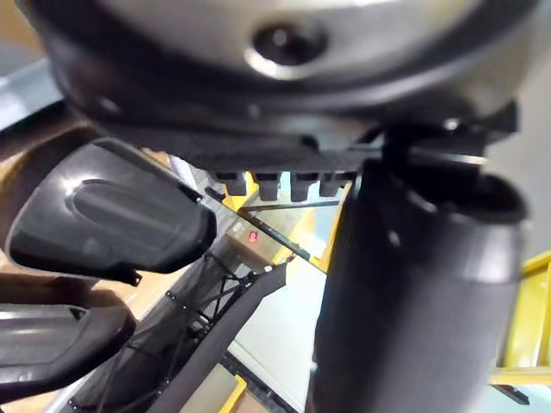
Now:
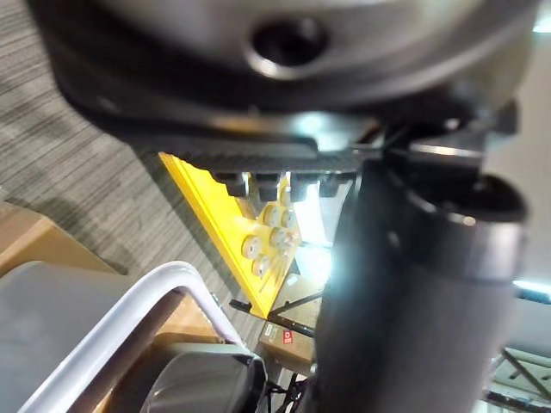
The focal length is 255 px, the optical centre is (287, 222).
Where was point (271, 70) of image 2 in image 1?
moved
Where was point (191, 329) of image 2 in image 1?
hidden
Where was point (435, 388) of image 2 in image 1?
moved
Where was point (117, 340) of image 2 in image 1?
[36, 104]
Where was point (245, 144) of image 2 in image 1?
on the gripper
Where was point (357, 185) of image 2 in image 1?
on the gripper
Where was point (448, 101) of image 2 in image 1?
on the gripper
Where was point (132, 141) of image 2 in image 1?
on the gripper
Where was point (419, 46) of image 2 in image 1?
moved
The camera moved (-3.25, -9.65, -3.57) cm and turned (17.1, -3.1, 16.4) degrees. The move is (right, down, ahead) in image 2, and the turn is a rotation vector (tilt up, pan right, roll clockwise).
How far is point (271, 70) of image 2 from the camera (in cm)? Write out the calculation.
Match in image 1: it moved, so can't triangulate
Estimated depth ≈ 3.9 cm
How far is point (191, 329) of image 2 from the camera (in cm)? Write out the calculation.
Match in image 1: hidden, so can't triangulate
Estimated depth ≈ 35.6 cm
